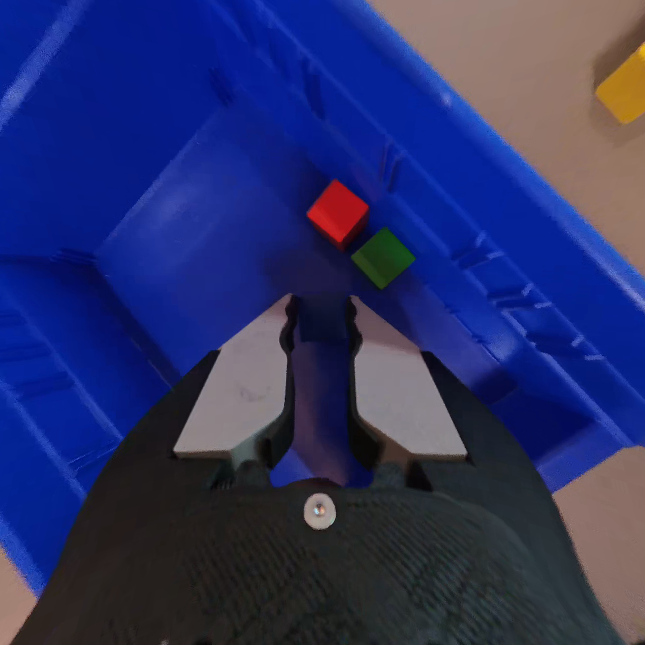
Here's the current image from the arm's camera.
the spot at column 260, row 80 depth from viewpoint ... 14.4 centimeters
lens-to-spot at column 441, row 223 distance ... 10.3 centimeters
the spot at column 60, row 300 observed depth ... 18.3 centimeters
